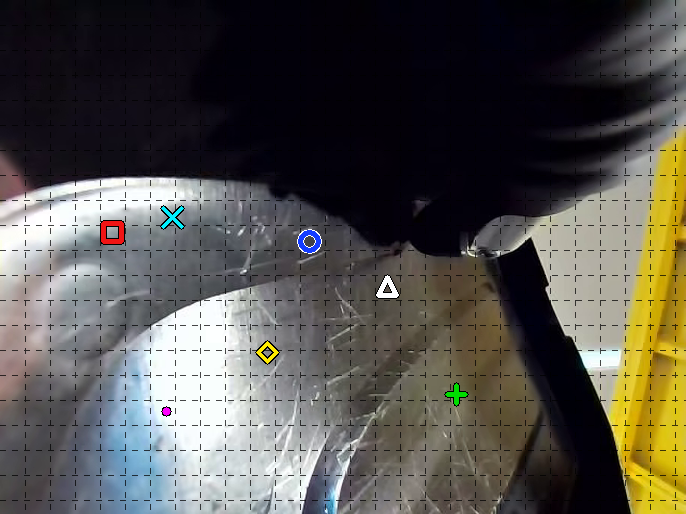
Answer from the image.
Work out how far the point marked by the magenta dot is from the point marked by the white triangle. 7.1cm
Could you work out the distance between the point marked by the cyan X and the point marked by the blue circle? 3.8cm
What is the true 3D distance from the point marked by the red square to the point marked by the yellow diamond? 4.9cm
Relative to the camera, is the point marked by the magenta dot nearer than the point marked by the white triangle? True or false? True
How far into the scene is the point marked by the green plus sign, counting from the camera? 14.3cm
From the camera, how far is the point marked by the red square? 8.1cm
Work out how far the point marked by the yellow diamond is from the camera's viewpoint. 8.8cm
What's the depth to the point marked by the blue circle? 10.1cm
